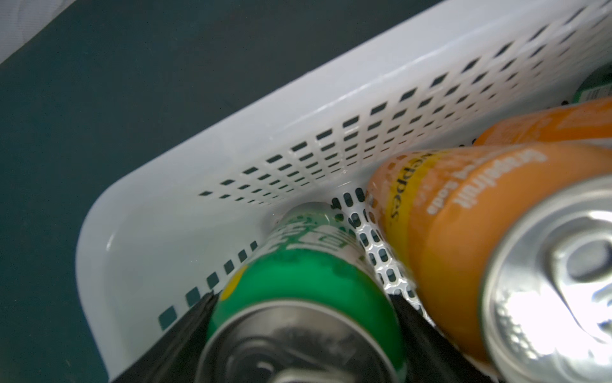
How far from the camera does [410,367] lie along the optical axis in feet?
0.226

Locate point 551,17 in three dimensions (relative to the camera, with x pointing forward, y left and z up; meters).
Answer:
(0.059, -0.069, 0.043)

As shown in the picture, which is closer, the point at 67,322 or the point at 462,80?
the point at 462,80

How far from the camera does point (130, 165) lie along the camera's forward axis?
18.7cm

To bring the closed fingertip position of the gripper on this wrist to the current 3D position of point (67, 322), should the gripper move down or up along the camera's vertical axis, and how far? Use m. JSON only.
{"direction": "down", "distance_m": 0.078}

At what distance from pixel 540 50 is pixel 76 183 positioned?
0.320m

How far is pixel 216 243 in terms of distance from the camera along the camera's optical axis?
12.3 centimetres

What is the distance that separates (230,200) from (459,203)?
92 millimetres

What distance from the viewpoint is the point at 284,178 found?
10.7 centimetres

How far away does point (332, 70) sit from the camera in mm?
61

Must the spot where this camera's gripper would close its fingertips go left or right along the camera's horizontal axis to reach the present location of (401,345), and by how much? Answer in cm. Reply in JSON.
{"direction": "right", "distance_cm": 3.0}

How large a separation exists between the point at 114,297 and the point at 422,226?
0.112 metres

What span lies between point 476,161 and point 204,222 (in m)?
0.114

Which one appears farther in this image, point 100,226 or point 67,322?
point 67,322

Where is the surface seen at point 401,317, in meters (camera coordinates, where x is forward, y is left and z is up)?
(0.082, -0.038, -0.047)

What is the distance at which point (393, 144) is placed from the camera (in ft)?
0.390

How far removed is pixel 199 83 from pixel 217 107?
23 millimetres

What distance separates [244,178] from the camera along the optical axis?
86mm

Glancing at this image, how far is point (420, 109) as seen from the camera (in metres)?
0.089

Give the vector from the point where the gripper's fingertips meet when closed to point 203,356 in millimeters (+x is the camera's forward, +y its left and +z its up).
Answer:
(-34, 28, 5)

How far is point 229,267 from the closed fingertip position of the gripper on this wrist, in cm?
5.6

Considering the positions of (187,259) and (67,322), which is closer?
(187,259)

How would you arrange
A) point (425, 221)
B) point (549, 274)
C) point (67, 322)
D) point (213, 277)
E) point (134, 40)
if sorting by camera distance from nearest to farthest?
point (549, 274), point (425, 221), point (213, 277), point (134, 40), point (67, 322)

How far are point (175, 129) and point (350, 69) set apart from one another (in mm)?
167

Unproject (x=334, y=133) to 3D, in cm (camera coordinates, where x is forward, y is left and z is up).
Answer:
(7.9, -1.2, 1.8)

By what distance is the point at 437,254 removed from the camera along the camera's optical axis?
0.059 metres

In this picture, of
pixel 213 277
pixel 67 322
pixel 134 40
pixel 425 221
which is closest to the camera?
pixel 425 221
